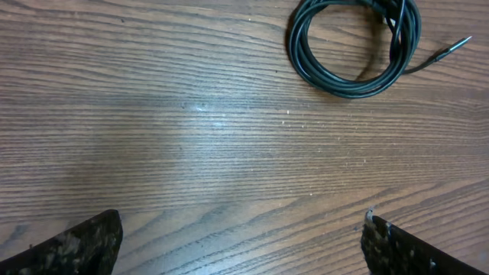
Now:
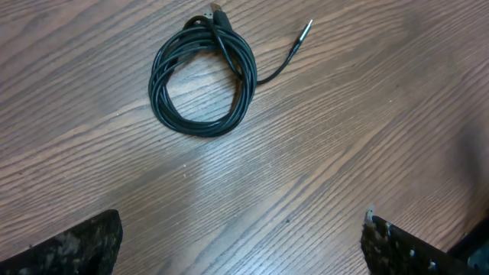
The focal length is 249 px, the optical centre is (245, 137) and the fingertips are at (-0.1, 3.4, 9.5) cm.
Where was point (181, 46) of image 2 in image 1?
out of view
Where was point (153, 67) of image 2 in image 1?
out of view
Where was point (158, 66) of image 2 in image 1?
out of view
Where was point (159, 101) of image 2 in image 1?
[302, 30]
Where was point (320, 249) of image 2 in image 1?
out of view
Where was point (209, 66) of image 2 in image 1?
[355, 26]
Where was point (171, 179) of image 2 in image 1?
[269, 118]
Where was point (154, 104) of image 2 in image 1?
[296, 30]
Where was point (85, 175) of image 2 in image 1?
[186, 62]
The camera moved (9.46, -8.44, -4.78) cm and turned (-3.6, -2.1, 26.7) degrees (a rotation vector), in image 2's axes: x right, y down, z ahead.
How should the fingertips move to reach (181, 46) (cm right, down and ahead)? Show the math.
In image 1: out of view, so can't triangulate
Estimated depth ≈ 25.5 cm
Right of the camera ≈ -6.6 cm
Down from the camera ≈ -9.5 cm
From the fingertips = (right, down, depth) − fingertips = (-6.6, -9.5, 25.5) − (-0.1, 3.4, 9.5) = (-6.5, -12.9, 16.0) cm
Would the fingertips close on that exact spot? no
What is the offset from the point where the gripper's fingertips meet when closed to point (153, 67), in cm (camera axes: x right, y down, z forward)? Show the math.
In image 1: out of view, so can't triangulate
Estimated depth ≈ 25.8 cm
Right of the camera = (x − centre x) × depth ÷ focal length = (153 − 245) × 25.8 ÷ 249 = -9.5 cm
Down from the camera = (y − centre y) × depth ÷ focal length = (67 − 137) × 25.8 ÷ 249 = -7.3 cm
From the fingertips = (right, down, depth) − fingertips = (-9.5, -7.3, 25.8) − (-0.1, 3.4, 9.5) = (-9.4, -10.7, 16.3) cm
Would the fingertips close on that exact spot? no
